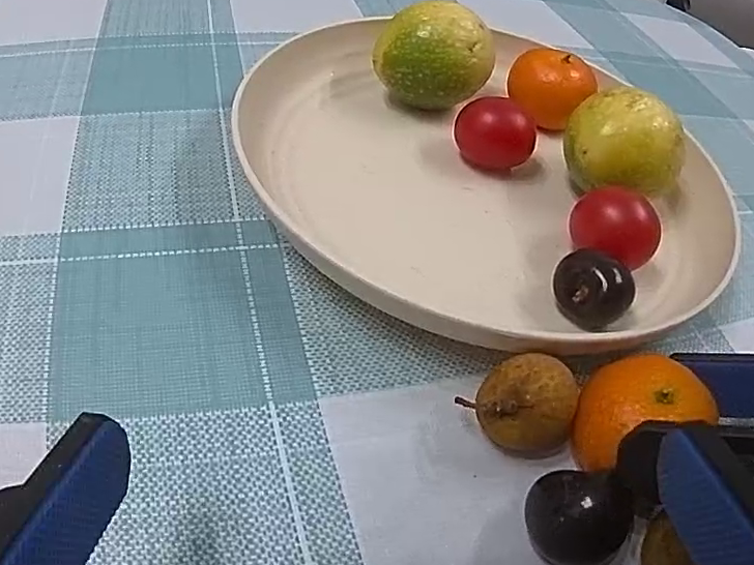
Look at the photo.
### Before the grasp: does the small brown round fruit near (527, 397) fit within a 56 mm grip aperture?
Yep.

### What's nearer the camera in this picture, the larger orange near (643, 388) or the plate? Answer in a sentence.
It looks like the larger orange is nearer.

